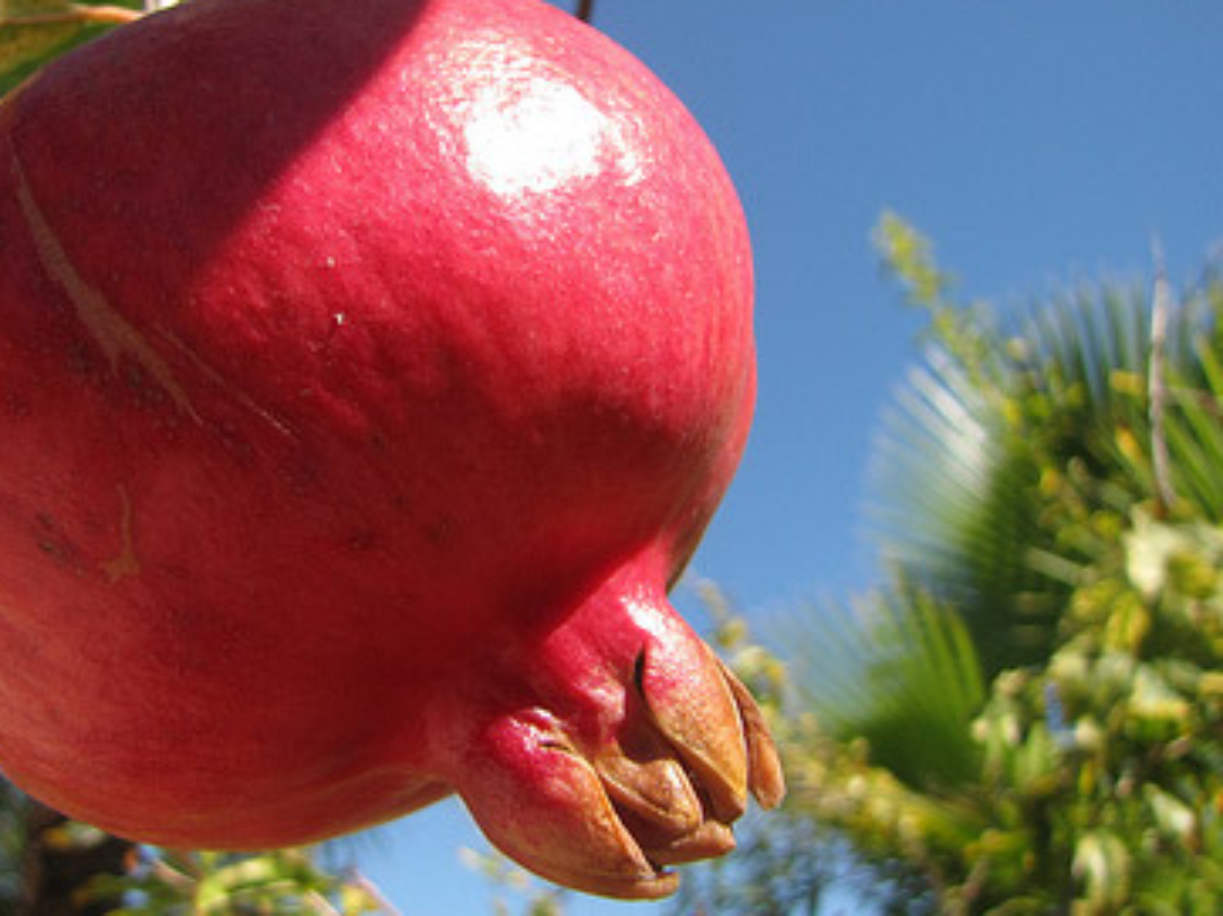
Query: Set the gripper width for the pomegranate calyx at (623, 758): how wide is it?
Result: 30 mm
